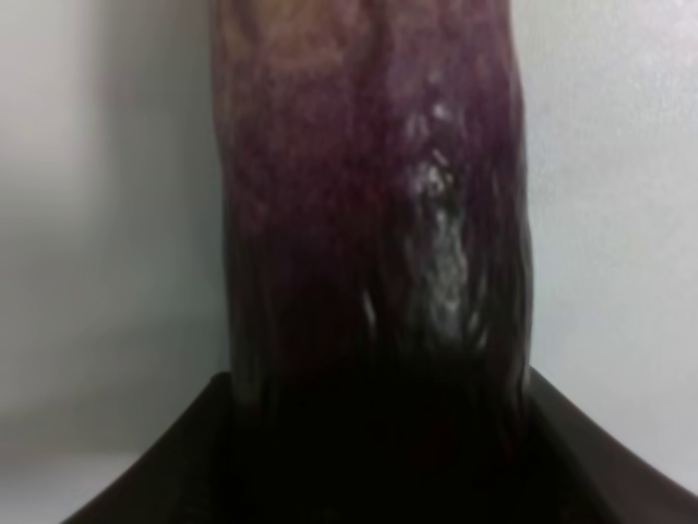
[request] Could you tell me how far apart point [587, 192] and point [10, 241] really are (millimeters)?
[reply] ~94 millimetres
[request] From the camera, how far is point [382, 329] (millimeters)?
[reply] ~79 millimetres
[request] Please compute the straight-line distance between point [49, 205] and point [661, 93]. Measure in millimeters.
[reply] ~98 millimetres
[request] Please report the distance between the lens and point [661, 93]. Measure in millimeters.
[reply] ~107 millimetres
